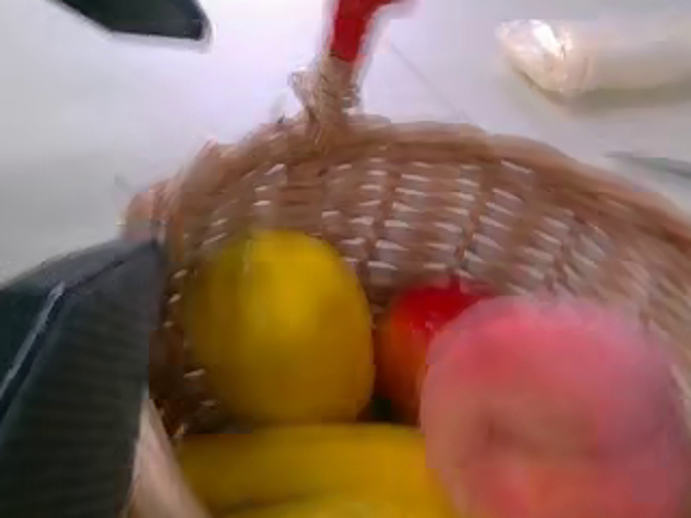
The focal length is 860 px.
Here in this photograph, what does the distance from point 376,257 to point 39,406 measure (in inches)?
8.27

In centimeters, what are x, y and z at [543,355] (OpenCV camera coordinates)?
(4.5, 2.2, 19.5)

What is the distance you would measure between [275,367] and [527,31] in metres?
0.352

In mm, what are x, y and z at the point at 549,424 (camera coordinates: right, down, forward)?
(46, 37, 190)

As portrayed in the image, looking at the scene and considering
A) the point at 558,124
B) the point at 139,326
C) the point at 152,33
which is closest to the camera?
the point at 139,326

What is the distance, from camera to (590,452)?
0.188 metres

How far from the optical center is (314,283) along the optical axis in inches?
9.28

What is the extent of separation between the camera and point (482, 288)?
28.1 cm

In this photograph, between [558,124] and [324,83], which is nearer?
[324,83]

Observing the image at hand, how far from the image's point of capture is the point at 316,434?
22.8cm

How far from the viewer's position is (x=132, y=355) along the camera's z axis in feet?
0.289

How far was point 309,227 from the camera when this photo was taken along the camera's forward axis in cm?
25.5

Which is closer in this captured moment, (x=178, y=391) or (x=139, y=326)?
(x=139, y=326)

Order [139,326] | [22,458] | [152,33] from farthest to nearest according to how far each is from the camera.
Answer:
[152,33] → [139,326] → [22,458]

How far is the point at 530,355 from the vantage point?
19.6 centimetres

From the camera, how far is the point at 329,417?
237 mm

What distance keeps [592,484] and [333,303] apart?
84 mm

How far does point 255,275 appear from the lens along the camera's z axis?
23.2 cm

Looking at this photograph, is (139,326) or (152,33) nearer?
(139,326)

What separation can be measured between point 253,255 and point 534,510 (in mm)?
98

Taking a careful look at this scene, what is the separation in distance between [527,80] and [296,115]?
0.322 m

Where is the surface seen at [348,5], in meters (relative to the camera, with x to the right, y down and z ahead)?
(0.001, -0.063, 0.208)
